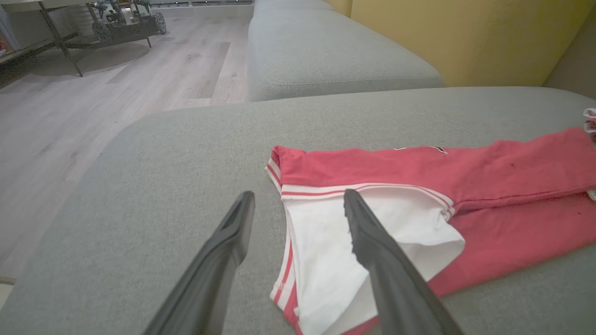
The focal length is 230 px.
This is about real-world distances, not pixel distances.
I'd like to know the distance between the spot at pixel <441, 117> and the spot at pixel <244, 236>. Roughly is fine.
roughly 15in
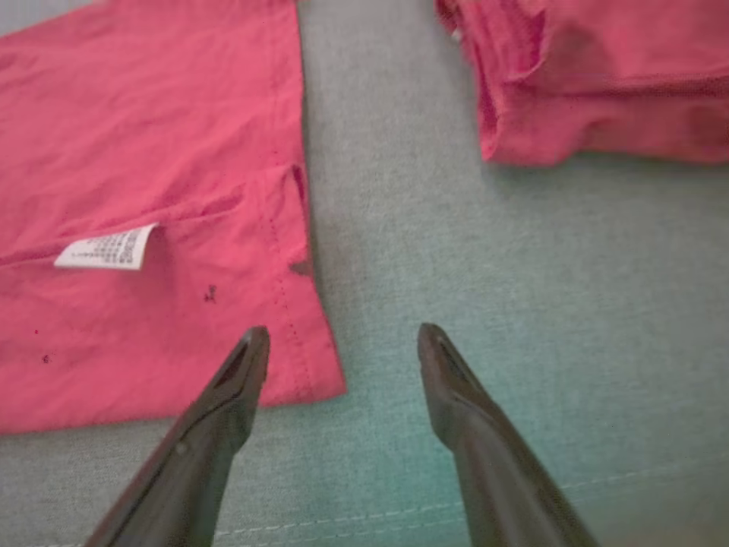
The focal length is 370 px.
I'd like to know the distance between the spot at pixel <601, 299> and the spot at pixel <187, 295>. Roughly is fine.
roughly 6in
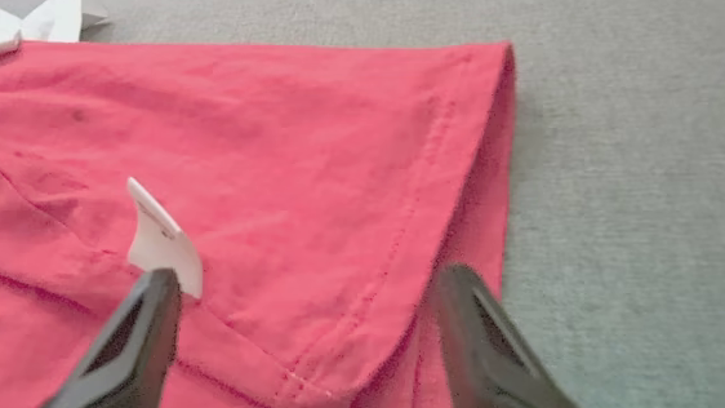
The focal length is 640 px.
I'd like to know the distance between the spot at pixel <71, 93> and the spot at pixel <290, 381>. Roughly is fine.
roughly 7in
